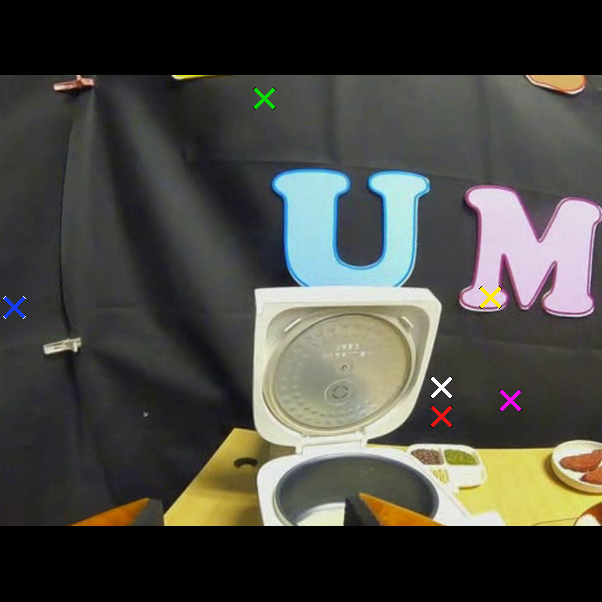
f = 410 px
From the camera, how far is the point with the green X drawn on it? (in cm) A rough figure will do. Somewhere near 80cm.
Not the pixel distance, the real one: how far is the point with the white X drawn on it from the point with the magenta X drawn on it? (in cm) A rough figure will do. It comes to 18cm.
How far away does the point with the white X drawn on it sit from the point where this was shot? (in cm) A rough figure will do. I'd say 84cm.
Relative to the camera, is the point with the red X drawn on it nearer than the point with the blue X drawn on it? No.
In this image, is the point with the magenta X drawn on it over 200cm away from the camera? No.
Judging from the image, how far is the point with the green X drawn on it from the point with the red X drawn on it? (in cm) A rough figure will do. Roughly 91cm.
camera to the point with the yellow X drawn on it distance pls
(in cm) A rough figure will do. Approximately 80cm.
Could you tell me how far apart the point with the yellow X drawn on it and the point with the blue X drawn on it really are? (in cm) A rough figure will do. About 101cm.
